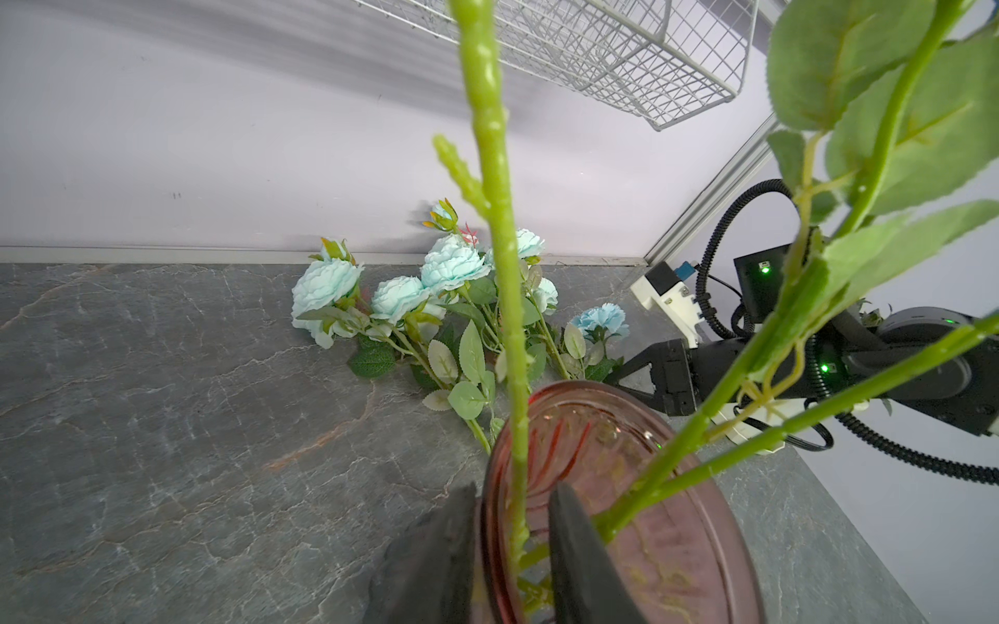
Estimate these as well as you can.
- What's the approach distance from the fingertips to the frilled pale-blue carnation near (452, 263)?
- 10.8in
- Where does the frilled pale-blue carnation near (452, 263) sit laterally compared with the fingertips?
- left by 2.0in
